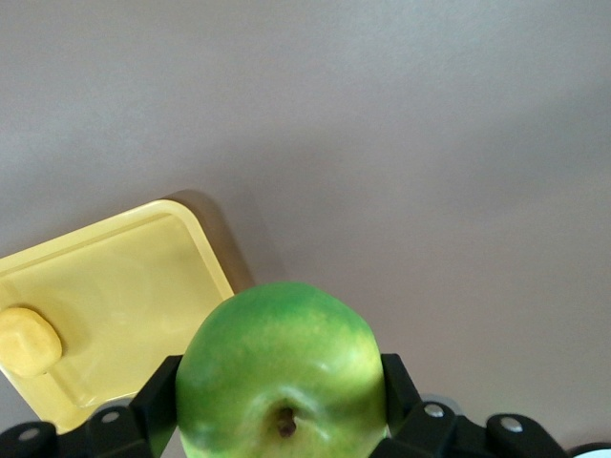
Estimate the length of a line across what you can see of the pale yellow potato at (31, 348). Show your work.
Physical size ≈ 7.7 cm
Opposite edges: (31, 310), (31, 376)
Size in pixels = 376 - 310 = 66 px
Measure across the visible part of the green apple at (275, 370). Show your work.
Physical size ≈ 7.4 cm
Opposite edges: (178, 370), (382, 370)
Size in pixels = 382 - 178 = 204 px
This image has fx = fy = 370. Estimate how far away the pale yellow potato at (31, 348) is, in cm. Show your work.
Distance = focal length * physical size / size in pixels = 370 * 7.7 / 66 = 43.2 cm
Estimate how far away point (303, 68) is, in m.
0.351
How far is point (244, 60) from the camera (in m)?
0.350
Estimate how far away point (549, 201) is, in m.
0.388
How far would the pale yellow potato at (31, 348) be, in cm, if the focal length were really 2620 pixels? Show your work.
Distance = focal length * physical size / size in pixels = 2620 * 7.7 / 66 = 305.7 cm
